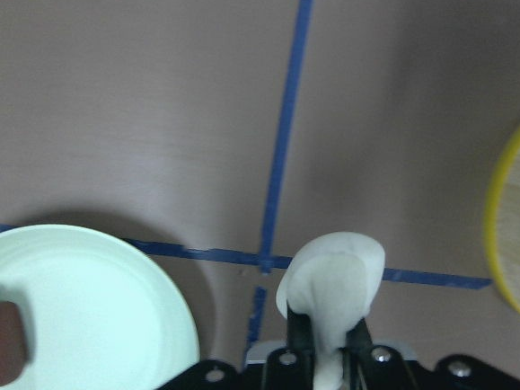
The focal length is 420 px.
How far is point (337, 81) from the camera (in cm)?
28.7
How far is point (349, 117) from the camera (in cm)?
29.1
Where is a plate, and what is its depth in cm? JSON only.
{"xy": [109, 322], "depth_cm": 30.8}
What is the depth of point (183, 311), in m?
0.304
